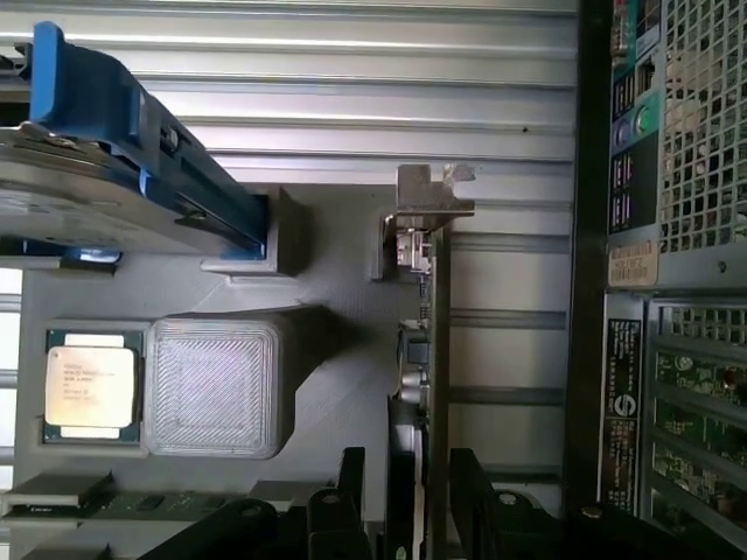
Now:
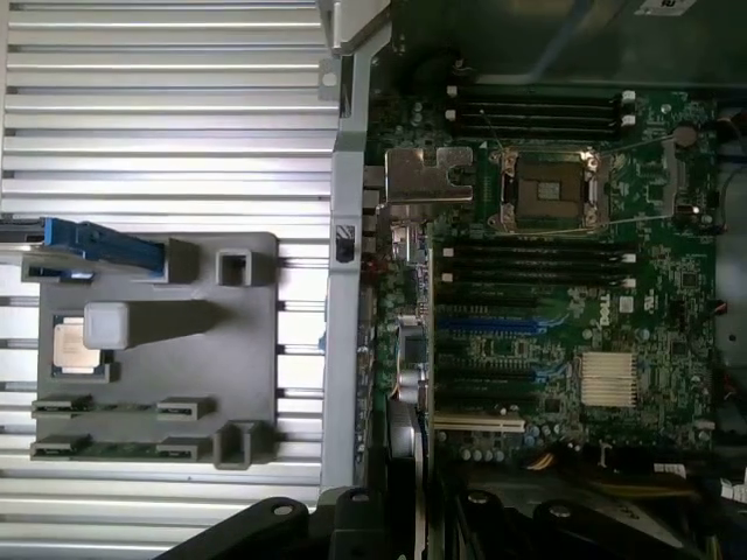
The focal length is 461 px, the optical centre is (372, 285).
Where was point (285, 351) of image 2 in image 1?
[467, 398]
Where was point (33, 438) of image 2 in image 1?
[7, 550]
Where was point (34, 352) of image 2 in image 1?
[9, 395]
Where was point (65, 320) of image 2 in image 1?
[68, 338]
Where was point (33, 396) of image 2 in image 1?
[5, 473]
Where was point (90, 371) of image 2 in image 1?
[113, 435]
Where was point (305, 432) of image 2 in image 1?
hidden
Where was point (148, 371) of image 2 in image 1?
hidden
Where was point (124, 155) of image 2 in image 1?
[177, 50]
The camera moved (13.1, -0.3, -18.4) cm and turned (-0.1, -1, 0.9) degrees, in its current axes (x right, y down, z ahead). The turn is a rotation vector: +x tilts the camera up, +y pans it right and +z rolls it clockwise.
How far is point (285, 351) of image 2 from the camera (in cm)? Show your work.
In image 1: (467, 398)
Lens distortion: small
With the camera's turn undone = (467, 398) rotated by (0.1, 1, -0.9) degrees = (477, 396)
Parallax in x = 477 - 285 = 192 px
Pixels from centre = 477 - 372 = 105 px
Depth = (focal length × move right - pixels from centre × move ahead) / parallax = (461 × 13.1 - 105 × (-18.4)) / 192 = (6039.1 - (-1932)) / 192 = 7971.1 / 192 = 41.5 cm
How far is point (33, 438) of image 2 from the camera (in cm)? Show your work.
In image 1: (7, 550)
Lens distortion: small
With the camera's turn undone = (7, 550) rotated by (0.1, 1, -0.9) degrees = (24, 551)
Parallax in y = 551 - 438 = 113 px
Pixels from centre = 551 - 285 = 266 px
Depth = (focal length × move down - pixels from centre × move ahead) / parallax = (461 × (-0.3) - 266 × (-18.4)) / 113 = (-138.3 - (-4894.4)) / 113 = 4756.1 / 113 = 42.1 cm
